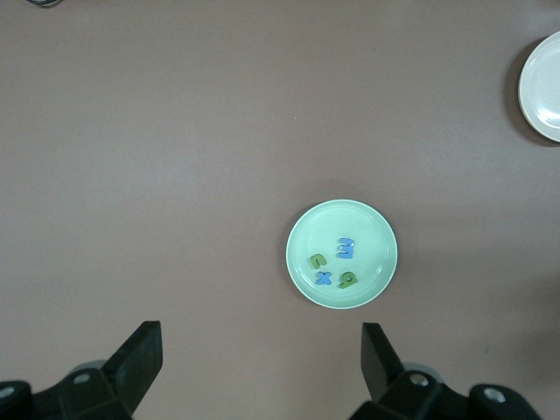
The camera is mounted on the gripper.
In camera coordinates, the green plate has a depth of 63.0 centimeters.
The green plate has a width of 19.9 centimeters.
